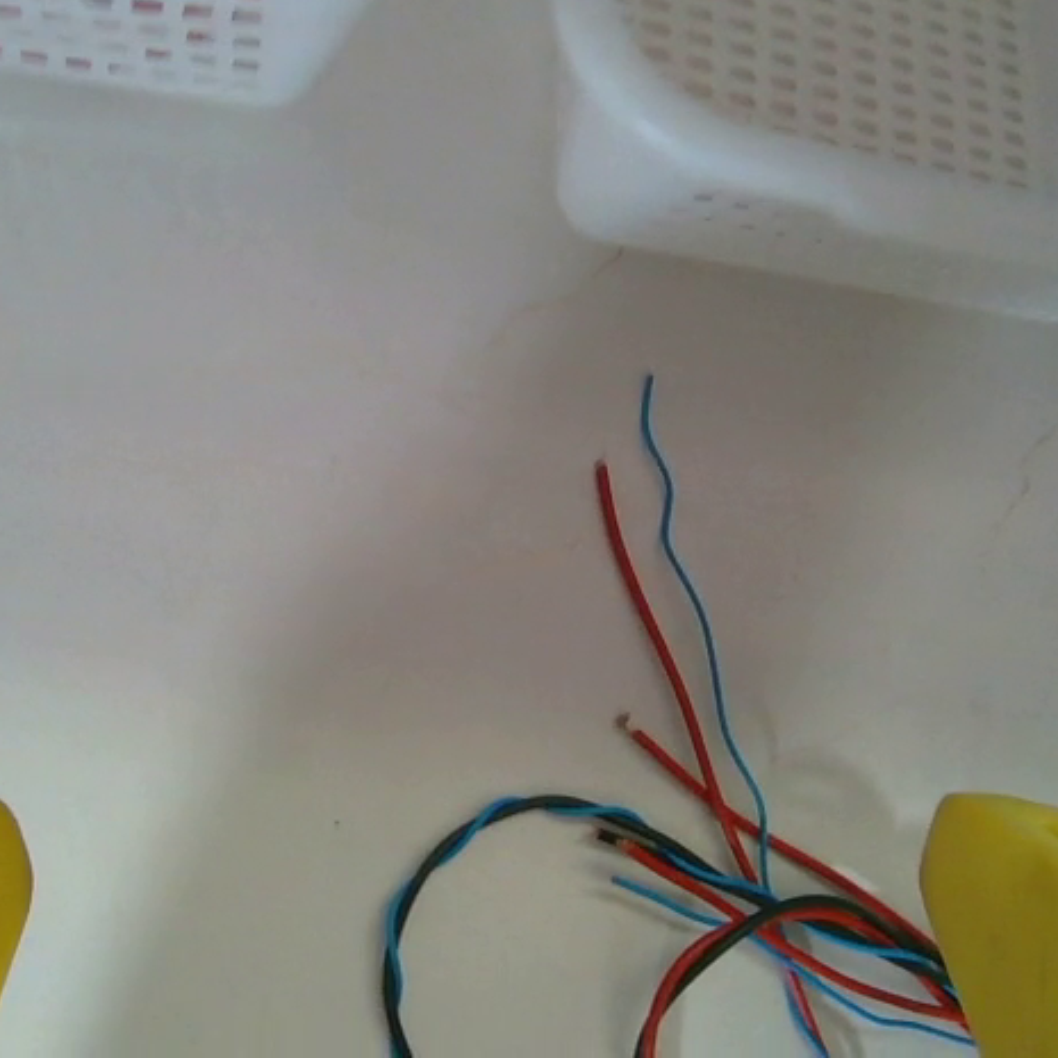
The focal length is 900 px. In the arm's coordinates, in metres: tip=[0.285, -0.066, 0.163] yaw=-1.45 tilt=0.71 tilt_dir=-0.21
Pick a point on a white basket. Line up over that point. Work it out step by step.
White basket: at (949, 135)
Going straight down, the gripper lands at: (321, 762)
Offset right in the image ≈ 0.215 m
Offset up in the image ≈ 0.209 m
Image right, in the arm's axes = (cos(yaw), sin(yaw)) = (cos(-1.45), sin(-1.45)) = (0.121, -0.993)
Image up, in the arm's axes = (-sin(yaw), cos(yaw)) = (0.993, 0.121)
Move = offset right × image right + offset up × image up = 0.215 × (0.121, -0.993) + 0.209 × (0.993, 0.121) = (0.234, -0.188) m
Target = tip + move = (0.285, -0.066) + (0.234, -0.188) = (0.519, -0.254) m
Distance to move = √(0.234² + (-0.188)²) = 0.300 m
Lined up to begin with (within 0.02 m)? 0.300 ≥ 0.02, so no
